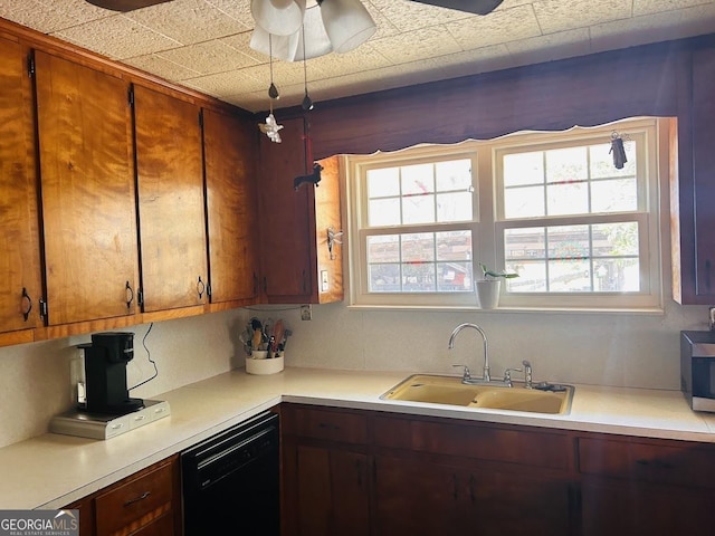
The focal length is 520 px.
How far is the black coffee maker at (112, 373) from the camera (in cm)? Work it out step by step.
Endpoints: (106, 332), (116, 415)
Actual size: about 34.3 cm
Size in pixels = sqrt((116 - 106)^2 + (415 - 332)^2) = 84 px
Depth = focal length * actual size / size in pixels = 520 * 34.3 / 84 = 212.3 cm
